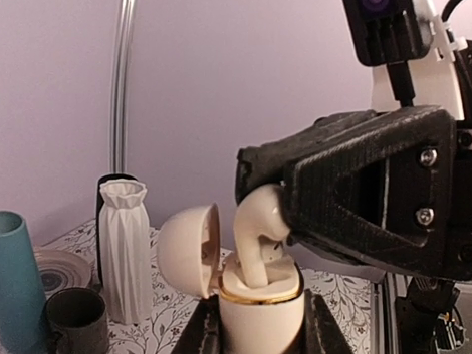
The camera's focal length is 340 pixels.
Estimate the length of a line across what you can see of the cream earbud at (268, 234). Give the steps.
Physical span ~ 1.4 cm
Opposite edges: (235, 241), (289, 231)
Span in pixels = sqrt((289 - 235)**2 + (241 - 231)**2) = 55 px
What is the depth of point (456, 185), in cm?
12.1
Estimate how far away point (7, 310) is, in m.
0.33
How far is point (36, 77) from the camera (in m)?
0.58
